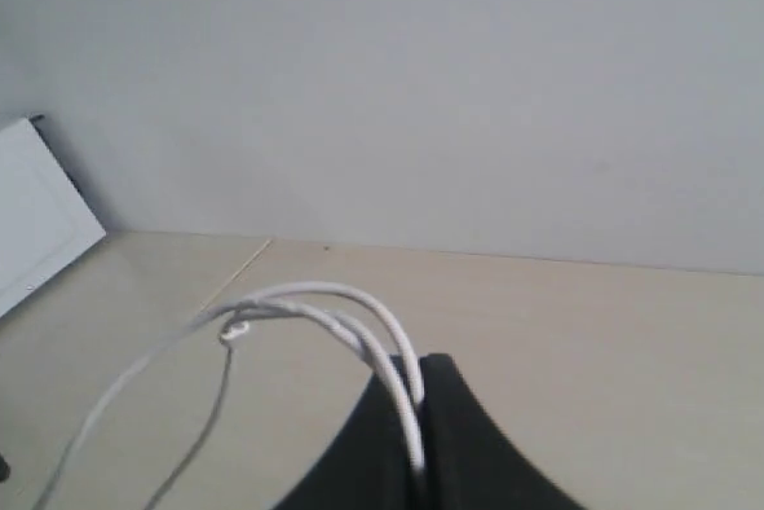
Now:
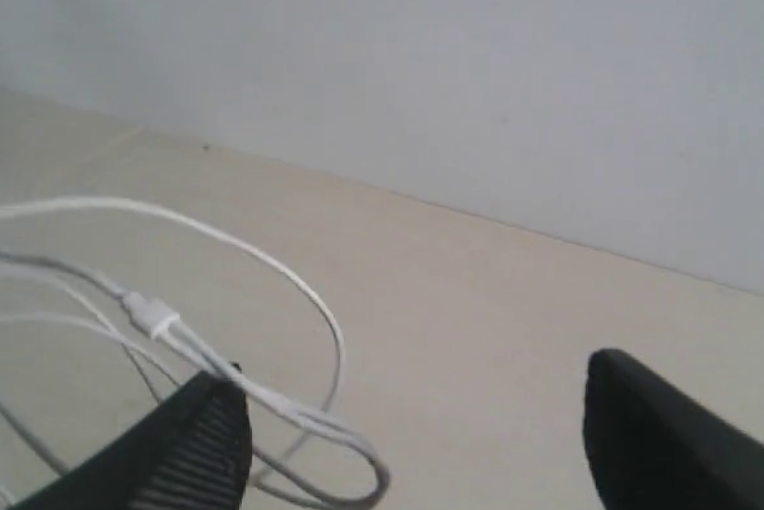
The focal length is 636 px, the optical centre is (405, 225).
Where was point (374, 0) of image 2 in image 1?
[452, 91]
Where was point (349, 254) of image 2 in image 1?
[482, 331]
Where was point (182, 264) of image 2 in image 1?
[332, 372]
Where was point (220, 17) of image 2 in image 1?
[319, 138]
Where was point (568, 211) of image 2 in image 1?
[695, 243]
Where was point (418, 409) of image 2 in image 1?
[587, 482]
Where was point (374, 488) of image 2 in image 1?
out of view
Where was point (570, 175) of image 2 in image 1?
[688, 207]
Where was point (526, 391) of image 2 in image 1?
[698, 445]
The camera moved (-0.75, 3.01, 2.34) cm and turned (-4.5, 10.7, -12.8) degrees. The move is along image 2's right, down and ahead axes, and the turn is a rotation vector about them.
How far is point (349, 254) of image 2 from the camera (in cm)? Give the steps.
Match in image 1: (482, 331)
Lens distortion: small
With the camera's turn undone = (482, 331) rotated by (4.5, -10.7, 12.8) degrees = (344, 281)
Shift in y = 281 - 254 = 27 px
Pixels from centre = 281 - 225 = 56 px
Depth = (focal length * move down - pixels from centre * move ahead) / shift = (636 * 3.01 - 56 * 2.34) / 27 = (1914.36 - 131.04) / 27 = 1783.32 / 27 = 66.0 cm
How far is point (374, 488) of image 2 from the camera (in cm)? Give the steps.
Match in image 1: out of view, so can't triangulate
Estimated depth ≈ 45.5 cm
